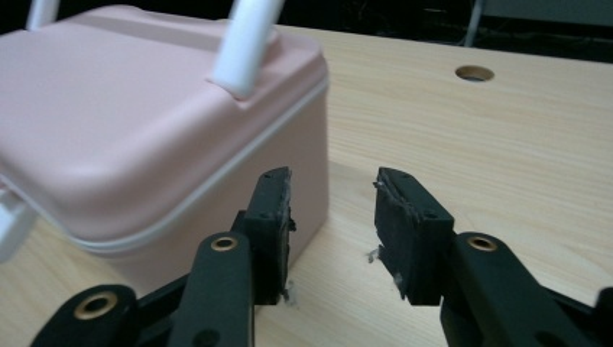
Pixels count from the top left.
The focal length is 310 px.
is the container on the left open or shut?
it's shut, with its lid on.

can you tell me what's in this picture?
a black two-fingered gripper is held over a light wood-grain table, next to a pale pink box with a lid and white handle parts.

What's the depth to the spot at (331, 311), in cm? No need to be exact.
around 21 centimeters

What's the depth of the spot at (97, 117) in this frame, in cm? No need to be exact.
around 13 centimeters

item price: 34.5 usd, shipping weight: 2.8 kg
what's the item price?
34.5 usd

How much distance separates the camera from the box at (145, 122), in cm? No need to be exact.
around 12 centimeters

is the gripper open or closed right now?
the gripper is open, with a gap between its two fingers.

